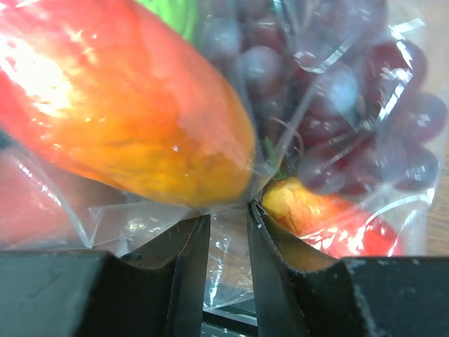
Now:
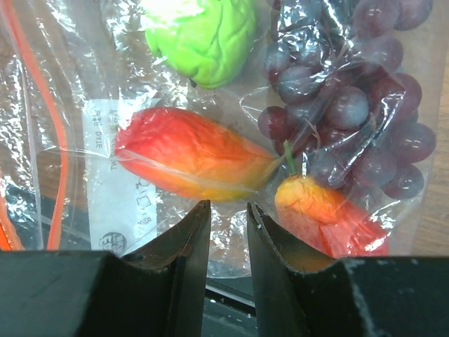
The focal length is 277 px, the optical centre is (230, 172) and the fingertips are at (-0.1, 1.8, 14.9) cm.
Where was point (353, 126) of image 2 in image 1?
[339, 111]
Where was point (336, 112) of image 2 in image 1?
[315, 96]
